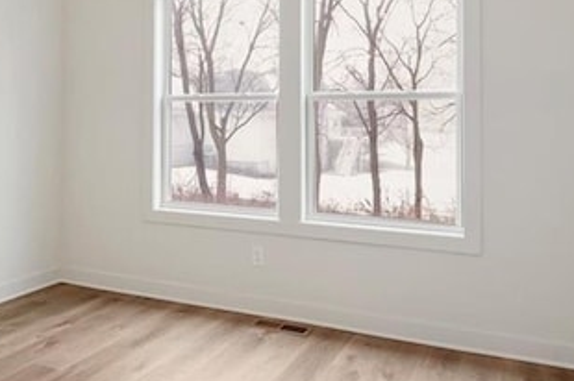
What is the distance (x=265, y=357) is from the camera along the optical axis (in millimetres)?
3499

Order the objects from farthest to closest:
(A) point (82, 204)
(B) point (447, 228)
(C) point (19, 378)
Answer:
(A) point (82, 204)
(B) point (447, 228)
(C) point (19, 378)

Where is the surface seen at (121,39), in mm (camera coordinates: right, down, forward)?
(-1201, -1094, 4426)

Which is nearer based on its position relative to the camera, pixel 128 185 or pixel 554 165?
pixel 554 165

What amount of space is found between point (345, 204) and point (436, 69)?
97cm

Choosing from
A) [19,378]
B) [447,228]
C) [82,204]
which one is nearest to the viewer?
[19,378]

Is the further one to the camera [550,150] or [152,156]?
[152,156]

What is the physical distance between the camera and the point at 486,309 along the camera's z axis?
374cm

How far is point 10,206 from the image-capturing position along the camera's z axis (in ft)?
13.8

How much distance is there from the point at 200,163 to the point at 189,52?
2.63ft

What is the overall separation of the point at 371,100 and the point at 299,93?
0.44 meters

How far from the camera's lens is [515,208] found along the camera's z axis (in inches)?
143

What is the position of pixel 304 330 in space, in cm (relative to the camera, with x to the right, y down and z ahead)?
(8, 82, 397)

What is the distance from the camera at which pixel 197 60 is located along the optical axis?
174 inches

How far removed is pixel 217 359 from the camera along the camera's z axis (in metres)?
3.44

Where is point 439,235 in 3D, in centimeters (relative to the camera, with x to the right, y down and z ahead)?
(83, 24, 380)

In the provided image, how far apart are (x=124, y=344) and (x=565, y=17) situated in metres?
2.91

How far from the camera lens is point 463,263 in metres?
3.76

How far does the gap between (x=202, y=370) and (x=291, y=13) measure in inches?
85.8

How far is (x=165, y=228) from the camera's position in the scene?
4.44 metres

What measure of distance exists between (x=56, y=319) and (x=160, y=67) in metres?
1.84

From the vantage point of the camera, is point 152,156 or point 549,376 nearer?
point 549,376

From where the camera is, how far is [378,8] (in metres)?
3.92
